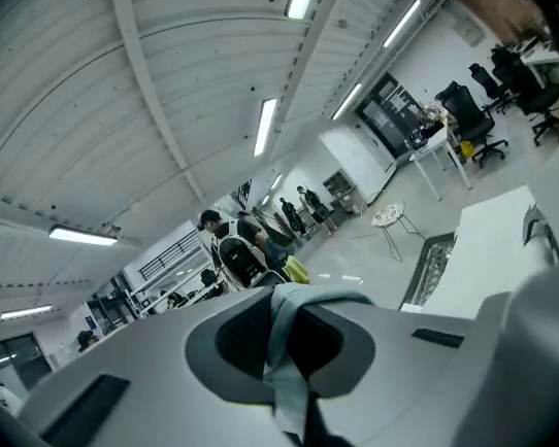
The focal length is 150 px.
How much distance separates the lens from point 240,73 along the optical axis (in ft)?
4.516

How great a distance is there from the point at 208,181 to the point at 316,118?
352.1 cm

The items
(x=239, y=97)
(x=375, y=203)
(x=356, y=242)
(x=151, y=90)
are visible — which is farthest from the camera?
(x=375, y=203)

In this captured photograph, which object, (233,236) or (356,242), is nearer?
(233,236)

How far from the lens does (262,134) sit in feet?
7.218

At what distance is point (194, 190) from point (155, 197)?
30.01 inches

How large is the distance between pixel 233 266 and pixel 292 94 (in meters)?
2.738

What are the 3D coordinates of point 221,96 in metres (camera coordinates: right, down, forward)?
(-0.745, -1.615, 1.535)

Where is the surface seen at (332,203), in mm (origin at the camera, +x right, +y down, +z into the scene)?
(1656, -613, 4676)

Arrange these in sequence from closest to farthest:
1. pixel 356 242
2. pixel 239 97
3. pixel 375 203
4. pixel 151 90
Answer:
pixel 151 90 < pixel 239 97 < pixel 356 242 < pixel 375 203

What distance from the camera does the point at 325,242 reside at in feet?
13.600

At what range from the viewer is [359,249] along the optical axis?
8.342 feet

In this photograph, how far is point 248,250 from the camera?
1444 mm

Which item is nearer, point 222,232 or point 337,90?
point 222,232

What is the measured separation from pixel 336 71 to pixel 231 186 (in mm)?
3706

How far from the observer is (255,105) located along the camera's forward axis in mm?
2074

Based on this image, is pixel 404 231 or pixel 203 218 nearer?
pixel 203 218

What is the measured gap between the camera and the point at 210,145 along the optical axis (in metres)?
2.274

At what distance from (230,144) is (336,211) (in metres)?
3.696

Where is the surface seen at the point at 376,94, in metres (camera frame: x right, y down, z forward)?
(3.316, -4.260, 3.690)

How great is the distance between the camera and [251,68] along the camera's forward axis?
1.379m

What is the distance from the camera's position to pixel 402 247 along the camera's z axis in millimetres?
1704

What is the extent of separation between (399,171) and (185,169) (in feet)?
19.370
